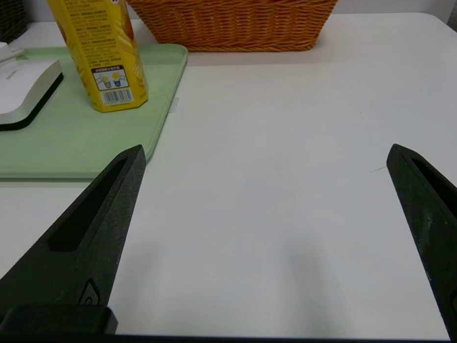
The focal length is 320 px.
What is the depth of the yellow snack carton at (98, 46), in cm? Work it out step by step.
Physical size ≈ 6.0 cm
Edge pixels: (70, 53), (133, 38)
Apparent size = √((133 - 70)² + (53 - 38)²) = 65 px
Distance from the camera = focal length · physical size / apparent size = 320 · 6.0 / 65 = 29.5 cm
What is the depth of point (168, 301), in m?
0.188
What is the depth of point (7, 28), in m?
0.509
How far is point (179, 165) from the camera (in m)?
0.276
